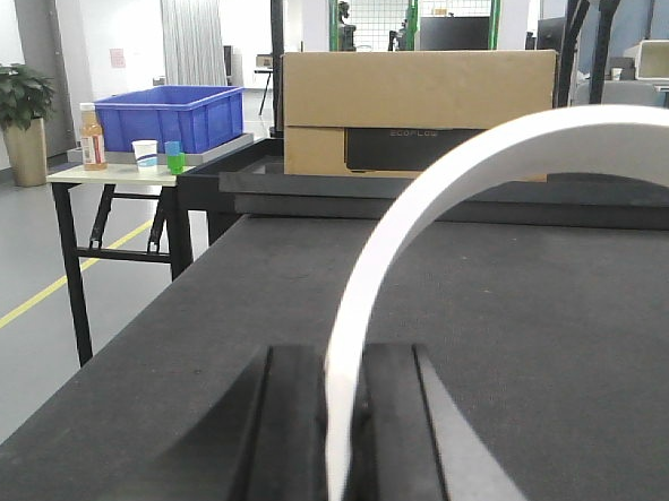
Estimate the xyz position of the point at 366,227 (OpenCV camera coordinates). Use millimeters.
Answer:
(54, -38, 942)

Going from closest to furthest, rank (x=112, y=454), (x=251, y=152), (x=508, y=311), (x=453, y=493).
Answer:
(x=453, y=493)
(x=112, y=454)
(x=508, y=311)
(x=251, y=152)

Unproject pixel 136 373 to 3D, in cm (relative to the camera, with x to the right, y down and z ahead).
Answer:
(-19.1, 11.9, 54.9)

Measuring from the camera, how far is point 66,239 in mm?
1509

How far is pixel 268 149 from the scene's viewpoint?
1791mm

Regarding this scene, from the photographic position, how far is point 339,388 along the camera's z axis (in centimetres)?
9.4

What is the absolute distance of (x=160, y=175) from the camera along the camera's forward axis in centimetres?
144.7

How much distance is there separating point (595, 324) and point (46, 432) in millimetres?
559

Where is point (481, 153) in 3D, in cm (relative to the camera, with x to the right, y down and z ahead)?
(3.6, -2.4, 13.4)

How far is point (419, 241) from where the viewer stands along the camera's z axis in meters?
0.87

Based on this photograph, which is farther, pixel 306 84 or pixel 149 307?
pixel 306 84

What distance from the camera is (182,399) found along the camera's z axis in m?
0.51

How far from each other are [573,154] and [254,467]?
0.12m

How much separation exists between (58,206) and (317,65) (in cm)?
91.4

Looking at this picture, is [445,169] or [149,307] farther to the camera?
[149,307]

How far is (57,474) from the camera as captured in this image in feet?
1.40

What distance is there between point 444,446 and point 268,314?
590mm

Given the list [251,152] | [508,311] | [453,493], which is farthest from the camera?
[251,152]

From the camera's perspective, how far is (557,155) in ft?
0.49

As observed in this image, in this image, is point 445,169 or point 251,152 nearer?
point 445,169

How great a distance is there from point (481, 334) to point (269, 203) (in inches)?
19.63

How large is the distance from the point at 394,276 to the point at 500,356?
0.21 m

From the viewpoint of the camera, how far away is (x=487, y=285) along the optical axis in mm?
726
